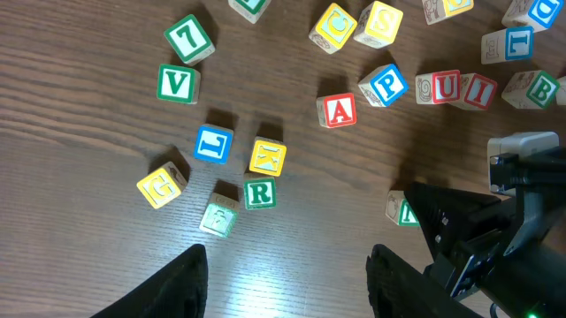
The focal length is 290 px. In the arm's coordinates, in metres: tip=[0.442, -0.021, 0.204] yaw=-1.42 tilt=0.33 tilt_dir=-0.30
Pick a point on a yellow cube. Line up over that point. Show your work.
Yellow cube: at (266, 156)
Where the gripper would land: (255, 164)
Error right in the picture ~ 0.010 m
Error up in the picture ~ 0.008 m
Picture right, in the arm's axes = (cos(yaw), sin(yaw)) = (cos(-1.42), sin(-1.42)) = (0.150, -0.989)
Picture up, in the arm's axes = (-sin(yaw), cos(yaw)) = (0.989, 0.150)
Move = error right * picture right + error up * picture up = 0.010 * (0.150, -0.989) + 0.008 * (0.989, 0.150) = (0.009, -0.009) m
New position = tip + move = (0.442, -0.021) + (0.009, -0.009) = (0.451, -0.030) m
Length of the move = sqrt(0.009**2 + (-0.009)**2) = 0.013 m
Already lined up (within 0.02 m)? 0.013 < 0.02, so yes
